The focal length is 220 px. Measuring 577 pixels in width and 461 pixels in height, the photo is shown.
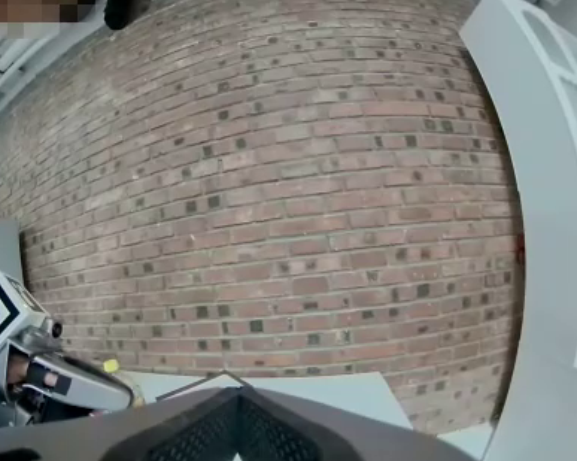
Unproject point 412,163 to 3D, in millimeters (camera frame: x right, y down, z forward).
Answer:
(398, -223, 712)

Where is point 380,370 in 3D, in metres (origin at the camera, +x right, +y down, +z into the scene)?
(0.326, 0.443, 0.644)

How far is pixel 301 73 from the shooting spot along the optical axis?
745 millimetres

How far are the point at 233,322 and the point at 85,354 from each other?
0.75 meters

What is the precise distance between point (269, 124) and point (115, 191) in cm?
61.1

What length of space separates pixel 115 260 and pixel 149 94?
67.1cm

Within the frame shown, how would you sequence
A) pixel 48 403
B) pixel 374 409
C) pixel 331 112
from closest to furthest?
pixel 48 403 < pixel 374 409 < pixel 331 112

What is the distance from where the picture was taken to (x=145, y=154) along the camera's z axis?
0.72 m

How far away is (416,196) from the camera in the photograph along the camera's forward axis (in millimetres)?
701

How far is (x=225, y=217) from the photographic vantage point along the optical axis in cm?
69.4

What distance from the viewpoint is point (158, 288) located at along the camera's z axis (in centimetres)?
67.0

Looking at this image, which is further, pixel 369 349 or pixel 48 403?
pixel 369 349

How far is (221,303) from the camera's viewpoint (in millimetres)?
667

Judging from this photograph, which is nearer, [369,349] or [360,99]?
[369,349]

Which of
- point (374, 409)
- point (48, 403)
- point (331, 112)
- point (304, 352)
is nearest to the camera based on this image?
point (48, 403)

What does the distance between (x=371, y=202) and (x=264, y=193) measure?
32.7 centimetres

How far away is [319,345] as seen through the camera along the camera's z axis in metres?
0.65

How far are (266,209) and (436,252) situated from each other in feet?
1.82

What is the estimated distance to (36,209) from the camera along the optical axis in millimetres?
705

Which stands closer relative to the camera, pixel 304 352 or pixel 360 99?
pixel 304 352

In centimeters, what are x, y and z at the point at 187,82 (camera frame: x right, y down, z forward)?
(-35.0, -57.6, 74.8)

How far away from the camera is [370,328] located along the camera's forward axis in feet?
2.16

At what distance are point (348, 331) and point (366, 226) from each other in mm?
329
